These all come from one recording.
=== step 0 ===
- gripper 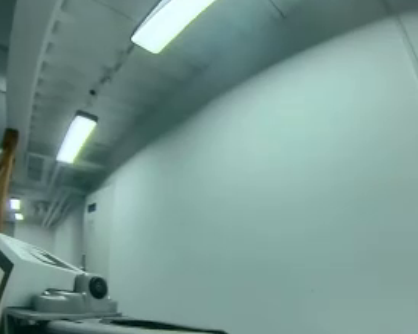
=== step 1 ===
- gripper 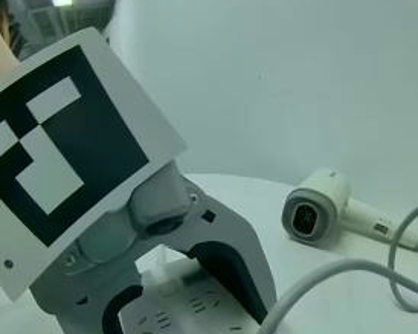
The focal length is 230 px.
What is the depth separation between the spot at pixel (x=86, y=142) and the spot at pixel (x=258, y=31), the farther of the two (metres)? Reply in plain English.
0.42 m, approximately.
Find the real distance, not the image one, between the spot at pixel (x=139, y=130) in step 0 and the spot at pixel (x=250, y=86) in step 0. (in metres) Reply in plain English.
Looks like 1.51 m.
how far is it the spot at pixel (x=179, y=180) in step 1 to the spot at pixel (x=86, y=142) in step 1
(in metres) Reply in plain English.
About 0.05 m apart.
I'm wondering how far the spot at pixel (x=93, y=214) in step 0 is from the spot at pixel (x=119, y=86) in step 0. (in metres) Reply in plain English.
Just about 1.71 m.
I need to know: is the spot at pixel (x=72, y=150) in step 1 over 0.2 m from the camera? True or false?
false
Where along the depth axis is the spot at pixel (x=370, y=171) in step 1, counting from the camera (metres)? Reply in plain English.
Roughly 0.32 m.
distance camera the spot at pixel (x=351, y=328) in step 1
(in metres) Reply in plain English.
0.14 m from the camera.
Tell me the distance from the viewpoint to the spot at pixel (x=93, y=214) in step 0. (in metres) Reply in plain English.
2.94 m, roughly.
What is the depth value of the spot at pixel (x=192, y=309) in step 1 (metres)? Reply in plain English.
The depth is 0.15 m.
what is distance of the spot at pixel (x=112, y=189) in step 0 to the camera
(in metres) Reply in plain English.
The camera is 2.70 m from the spot at pixel (x=112, y=189) in step 0.
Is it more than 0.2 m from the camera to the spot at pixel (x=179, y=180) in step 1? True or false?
false
